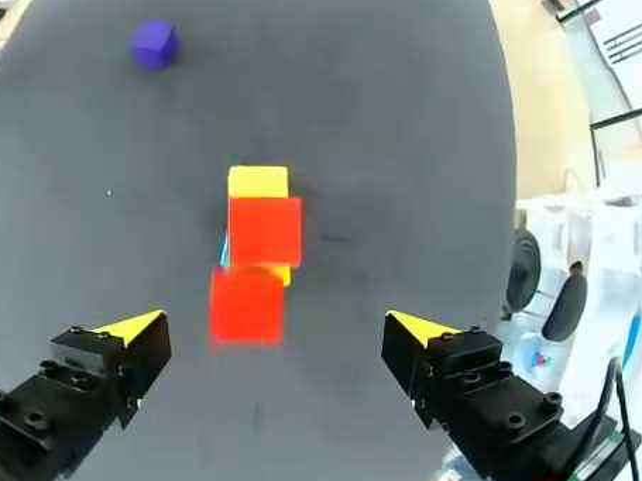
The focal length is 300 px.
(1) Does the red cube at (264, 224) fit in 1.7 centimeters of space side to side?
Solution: No
